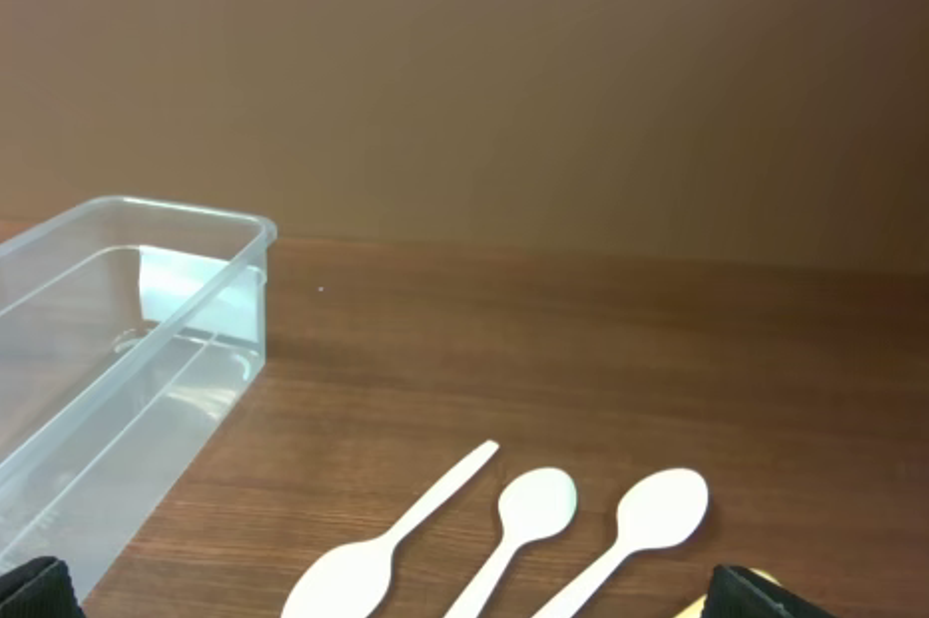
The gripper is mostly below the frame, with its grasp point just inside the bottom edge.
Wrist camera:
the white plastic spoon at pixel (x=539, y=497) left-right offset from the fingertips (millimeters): right: 80
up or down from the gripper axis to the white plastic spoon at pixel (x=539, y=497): down
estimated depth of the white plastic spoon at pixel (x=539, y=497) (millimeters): 353
